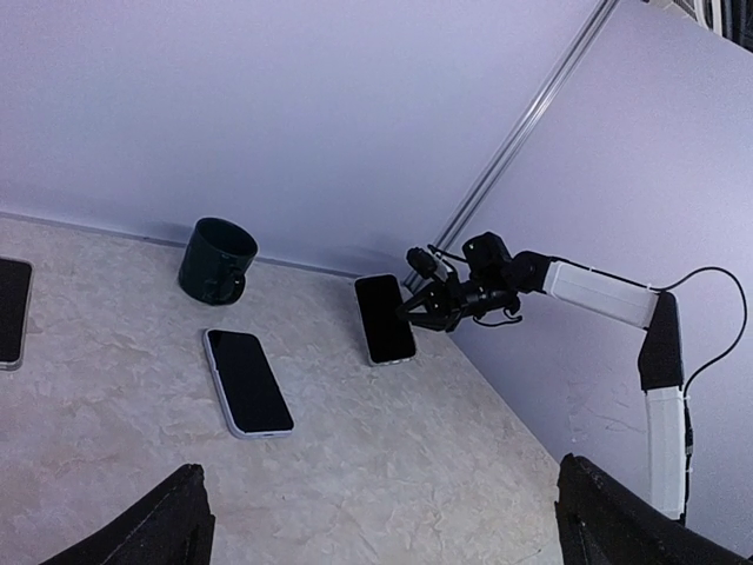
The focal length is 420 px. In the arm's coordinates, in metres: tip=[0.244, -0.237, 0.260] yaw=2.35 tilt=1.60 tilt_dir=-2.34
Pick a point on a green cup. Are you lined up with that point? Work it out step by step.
Green cup: at (224, 259)
Going straight down, the gripper lands: below the picture
Offset right in the picture ≈ -0.115 m
Offset up in the picture ≈ 0.385 m
Picture right, in the arm's axes = (cos(yaw), sin(yaw)) = (cos(2.35), sin(2.35)) = (-0.703, 0.711)
Picture up, in the arm's axes = (-sin(yaw), cos(yaw)) = (-0.711, -0.703)
Move = offset right × picture right + offset up × picture up = -0.115 × (-0.703, 0.711) + 0.385 × (-0.711, -0.703) = (-0.193, -0.352) m
Target = tip + move = (0.244, -0.237) + (-0.193, -0.352) = (0.051, -0.589) m
Distance to move = √((-0.193)² + (-0.352)²) = 0.401 m
Lined up (within 0.02 m)? 0.401 ≥ 0.02, so no
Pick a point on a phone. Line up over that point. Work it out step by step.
Phone: at (254, 409)
Going straight down, the gripper lands: below the picture
Offset right in the picture ≈ -0.004 m
Offset up in the picture ≈ 0.255 m
Picture right, in the arm's axes = (cos(yaw), sin(yaw)) = (cos(2.35), sin(2.35)) = (-0.703, 0.711)
Picture up, in the arm's axes = (-sin(yaw), cos(yaw)) = (-0.711, -0.703)
Move = offset right × picture right + offset up × picture up = -0.004 × (-0.703, 0.711) + 0.255 × (-0.711, -0.703) = (-0.178, -0.182) m
Target = tip + move = (0.244, -0.237) + (-0.178, -0.182) = (0.066, -0.419) m
Distance to move = √((-0.178)² + (-0.182)²) = 0.255 m
Lined up before moving (within 0.02 m)? 0.255 ≥ 0.02, so no
